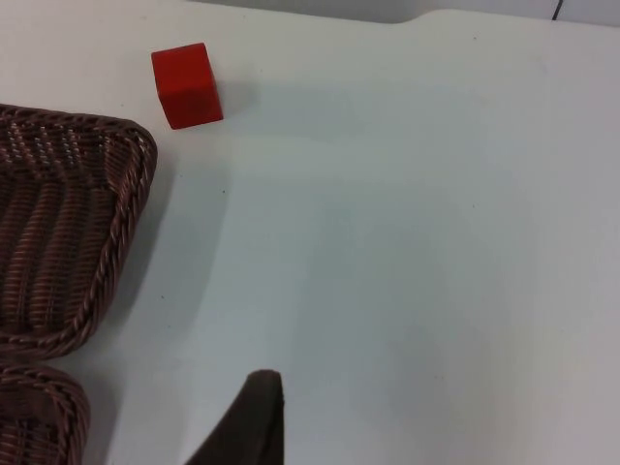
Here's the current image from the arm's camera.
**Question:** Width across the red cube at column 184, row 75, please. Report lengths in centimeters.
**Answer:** 4.8

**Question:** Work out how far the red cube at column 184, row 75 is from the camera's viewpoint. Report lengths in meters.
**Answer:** 0.512

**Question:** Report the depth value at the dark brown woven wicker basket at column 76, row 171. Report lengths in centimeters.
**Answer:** 50.1

